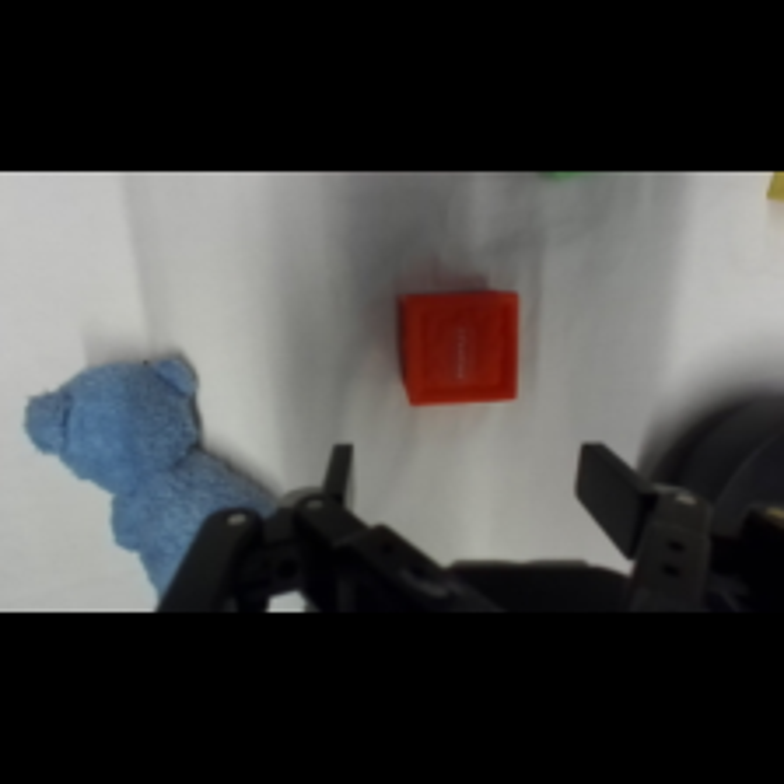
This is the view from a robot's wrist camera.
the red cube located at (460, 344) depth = 20.8 centimeters
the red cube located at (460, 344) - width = 5.8 centimeters
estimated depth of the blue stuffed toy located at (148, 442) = 22.6 centimeters
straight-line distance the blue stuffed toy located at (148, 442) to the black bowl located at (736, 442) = 31.6 centimeters
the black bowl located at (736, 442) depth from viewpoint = 22.9 centimeters
